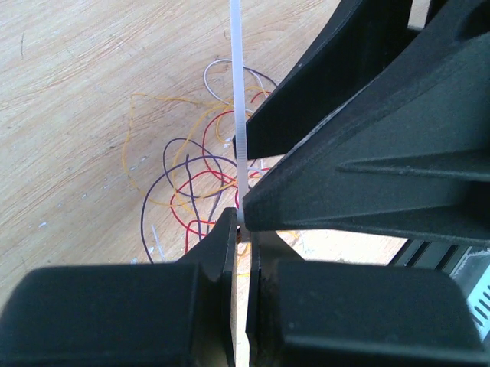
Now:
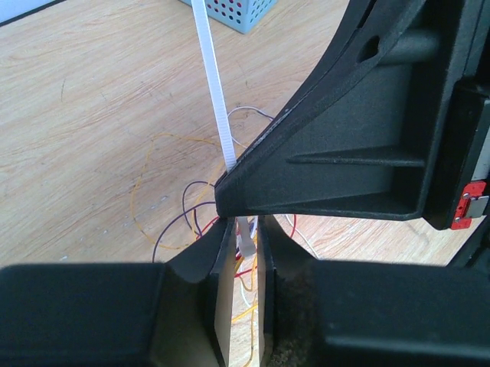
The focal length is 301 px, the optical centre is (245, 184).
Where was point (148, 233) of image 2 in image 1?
[129, 195]
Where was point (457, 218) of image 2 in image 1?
moved
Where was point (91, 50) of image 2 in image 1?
[50, 0]
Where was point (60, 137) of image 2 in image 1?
[26, 98]
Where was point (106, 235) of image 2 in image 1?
[85, 199]
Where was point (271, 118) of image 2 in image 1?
[252, 71]
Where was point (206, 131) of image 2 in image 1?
[184, 87]
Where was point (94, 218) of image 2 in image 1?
[71, 182]
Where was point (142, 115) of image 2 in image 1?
[114, 72]
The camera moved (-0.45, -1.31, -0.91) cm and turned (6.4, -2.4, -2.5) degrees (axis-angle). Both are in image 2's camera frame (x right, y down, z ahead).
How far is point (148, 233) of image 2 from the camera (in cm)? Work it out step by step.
In image 1: (129, 195)
Lens distortion: small
Without the rotation = (129, 195) rotated by (-6.4, 2.4, 2.5) degrees = (141, 224)
Parallax in y = 224 - 233 = -9 px, too small to triangulate
Depth by eye ≈ 36.5 cm
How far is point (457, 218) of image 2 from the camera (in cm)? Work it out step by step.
In image 1: it moved, so can't triangulate
Depth by eye ≈ 10.9 cm
